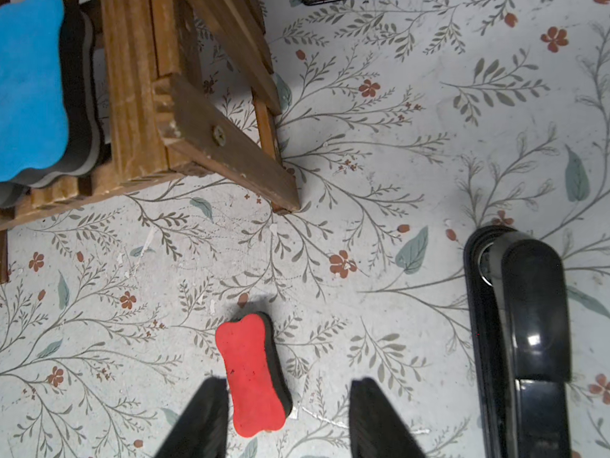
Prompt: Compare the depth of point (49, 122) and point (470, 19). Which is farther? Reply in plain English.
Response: Comparing point (49, 122) with point (470, 19), the object at greater depth is point (470, 19).

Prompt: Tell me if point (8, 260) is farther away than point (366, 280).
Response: Yes.

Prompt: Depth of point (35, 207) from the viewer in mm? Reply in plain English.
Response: Point (35, 207) is at a depth of 150 mm.

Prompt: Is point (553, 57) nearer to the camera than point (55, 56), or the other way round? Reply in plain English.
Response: Between point (55, 56) and point (553, 57), the one that comes first in depth is point (55, 56).

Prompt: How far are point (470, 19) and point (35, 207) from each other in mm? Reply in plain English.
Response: The distance separating point (470, 19) and point (35, 207) is roughly 303 mm.

